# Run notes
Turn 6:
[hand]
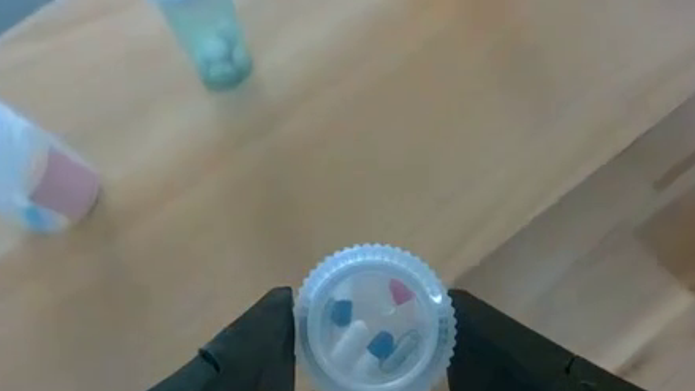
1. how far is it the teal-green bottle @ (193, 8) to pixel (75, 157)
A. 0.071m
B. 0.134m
A.
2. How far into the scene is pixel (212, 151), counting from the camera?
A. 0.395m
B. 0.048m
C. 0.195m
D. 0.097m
C.
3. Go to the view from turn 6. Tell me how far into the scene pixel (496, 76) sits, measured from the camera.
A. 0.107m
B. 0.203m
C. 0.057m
B.
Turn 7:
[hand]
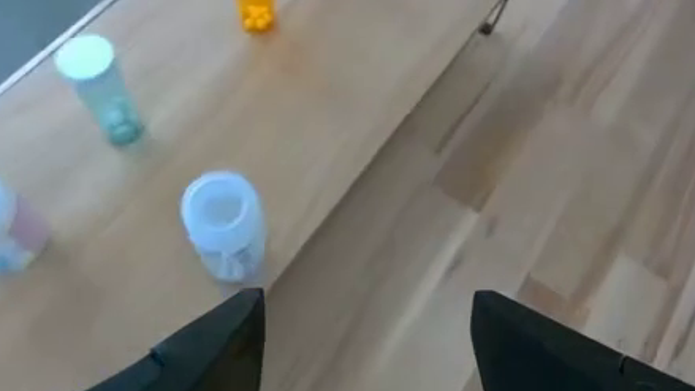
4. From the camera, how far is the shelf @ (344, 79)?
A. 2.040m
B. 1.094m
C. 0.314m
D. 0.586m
C.
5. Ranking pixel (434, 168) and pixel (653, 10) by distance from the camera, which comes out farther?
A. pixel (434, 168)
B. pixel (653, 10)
B.
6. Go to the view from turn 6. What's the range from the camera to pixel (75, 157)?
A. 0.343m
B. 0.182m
B.
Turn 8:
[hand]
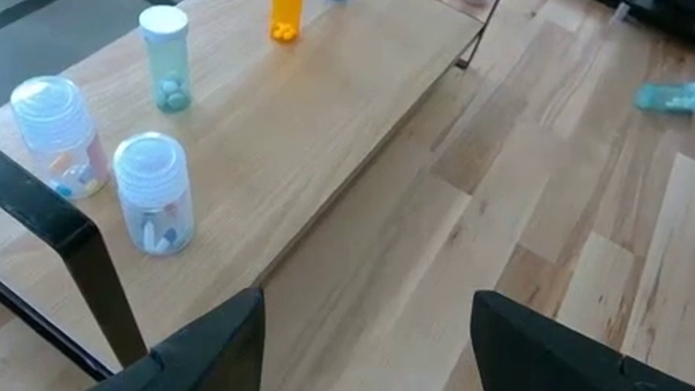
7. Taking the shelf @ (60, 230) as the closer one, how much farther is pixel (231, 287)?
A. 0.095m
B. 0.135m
B.
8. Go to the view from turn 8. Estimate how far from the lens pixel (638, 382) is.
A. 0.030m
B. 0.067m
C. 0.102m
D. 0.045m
B.
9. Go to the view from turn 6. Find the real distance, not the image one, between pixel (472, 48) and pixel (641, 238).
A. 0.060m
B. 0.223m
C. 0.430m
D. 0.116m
D.
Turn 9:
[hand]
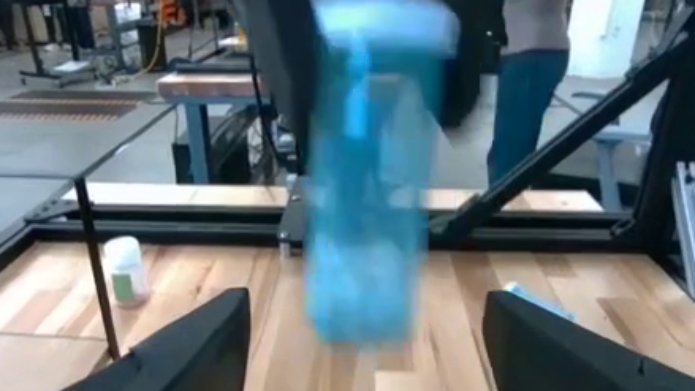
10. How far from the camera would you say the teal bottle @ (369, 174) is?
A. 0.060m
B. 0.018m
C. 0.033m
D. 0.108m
D.
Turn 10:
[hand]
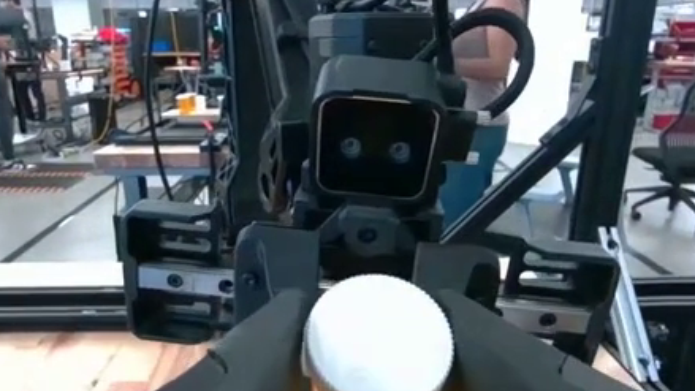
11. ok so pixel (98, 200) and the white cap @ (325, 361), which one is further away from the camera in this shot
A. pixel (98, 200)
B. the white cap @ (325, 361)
A.
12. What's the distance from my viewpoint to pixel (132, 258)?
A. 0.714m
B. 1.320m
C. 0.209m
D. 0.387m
C.
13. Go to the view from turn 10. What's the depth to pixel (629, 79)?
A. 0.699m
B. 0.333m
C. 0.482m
C.
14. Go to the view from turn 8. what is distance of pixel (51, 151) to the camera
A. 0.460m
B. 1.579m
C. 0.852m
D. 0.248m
D.
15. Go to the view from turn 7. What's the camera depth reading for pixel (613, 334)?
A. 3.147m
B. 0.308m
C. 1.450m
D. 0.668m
B.
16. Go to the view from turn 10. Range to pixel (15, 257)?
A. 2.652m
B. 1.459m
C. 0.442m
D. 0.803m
A.
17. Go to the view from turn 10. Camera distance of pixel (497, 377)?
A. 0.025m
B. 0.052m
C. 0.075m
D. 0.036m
C.
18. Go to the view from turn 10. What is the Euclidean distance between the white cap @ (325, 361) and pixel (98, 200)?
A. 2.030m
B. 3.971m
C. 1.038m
B.
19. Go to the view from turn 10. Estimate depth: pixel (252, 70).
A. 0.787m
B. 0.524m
B.
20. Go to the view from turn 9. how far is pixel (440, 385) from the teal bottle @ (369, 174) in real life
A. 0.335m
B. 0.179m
A.
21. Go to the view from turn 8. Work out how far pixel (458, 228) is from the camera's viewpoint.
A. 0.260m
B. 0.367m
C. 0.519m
B.
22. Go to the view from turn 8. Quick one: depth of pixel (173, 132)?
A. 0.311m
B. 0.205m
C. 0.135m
A.
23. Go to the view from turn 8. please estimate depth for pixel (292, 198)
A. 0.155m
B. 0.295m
B.
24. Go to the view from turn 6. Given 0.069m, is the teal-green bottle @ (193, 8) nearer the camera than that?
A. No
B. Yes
A.
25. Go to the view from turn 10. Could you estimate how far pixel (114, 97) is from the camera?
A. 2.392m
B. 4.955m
B.
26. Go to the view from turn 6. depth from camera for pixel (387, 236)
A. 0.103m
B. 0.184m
B.
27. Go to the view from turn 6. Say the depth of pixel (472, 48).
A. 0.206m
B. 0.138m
A.
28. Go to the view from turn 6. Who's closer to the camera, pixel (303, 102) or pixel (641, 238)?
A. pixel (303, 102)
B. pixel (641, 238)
A.
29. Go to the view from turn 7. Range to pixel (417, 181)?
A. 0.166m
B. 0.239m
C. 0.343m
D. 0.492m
C.
